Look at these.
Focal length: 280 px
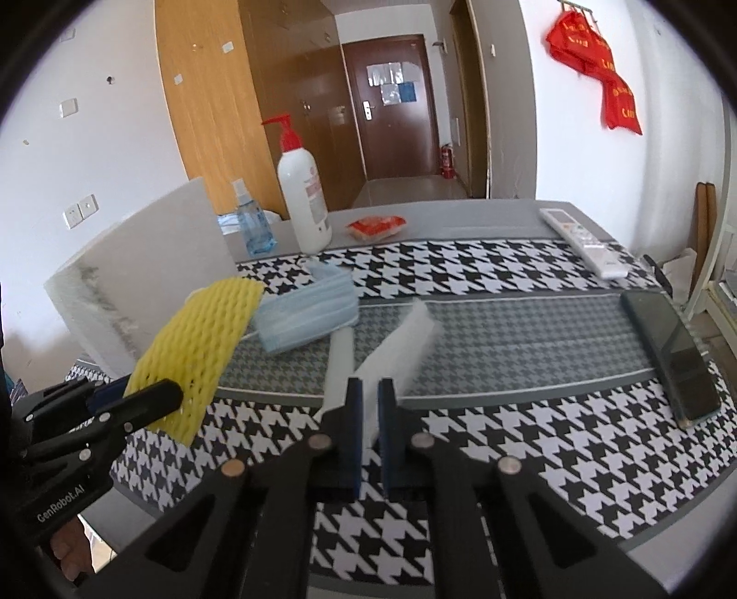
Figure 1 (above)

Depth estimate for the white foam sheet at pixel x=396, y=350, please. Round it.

About 22 cm

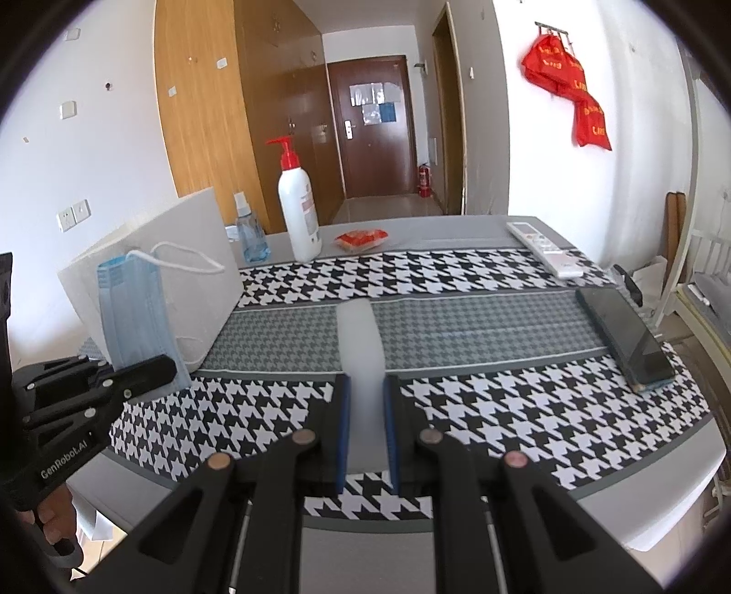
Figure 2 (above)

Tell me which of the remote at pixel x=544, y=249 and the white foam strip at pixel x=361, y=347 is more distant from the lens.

The remote

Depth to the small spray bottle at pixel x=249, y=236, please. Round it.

About 44 cm

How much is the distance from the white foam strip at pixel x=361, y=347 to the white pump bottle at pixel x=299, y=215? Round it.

About 31 cm

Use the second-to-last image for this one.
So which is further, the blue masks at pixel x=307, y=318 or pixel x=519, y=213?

Pixel x=519, y=213

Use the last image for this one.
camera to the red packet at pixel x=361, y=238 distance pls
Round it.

About 42 cm

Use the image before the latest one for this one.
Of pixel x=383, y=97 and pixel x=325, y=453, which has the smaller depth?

Pixel x=325, y=453

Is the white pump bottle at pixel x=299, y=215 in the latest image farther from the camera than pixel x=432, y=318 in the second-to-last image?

Yes

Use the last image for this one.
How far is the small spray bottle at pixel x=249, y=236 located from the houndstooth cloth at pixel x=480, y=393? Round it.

About 42 cm

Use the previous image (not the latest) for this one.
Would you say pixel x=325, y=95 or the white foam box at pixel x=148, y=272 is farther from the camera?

Pixel x=325, y=95

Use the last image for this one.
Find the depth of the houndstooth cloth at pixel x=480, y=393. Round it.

About 20 cm

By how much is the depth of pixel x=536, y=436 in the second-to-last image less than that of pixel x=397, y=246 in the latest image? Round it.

29 cm

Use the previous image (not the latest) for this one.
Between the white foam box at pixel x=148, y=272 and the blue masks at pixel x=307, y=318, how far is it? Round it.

About 15 cm

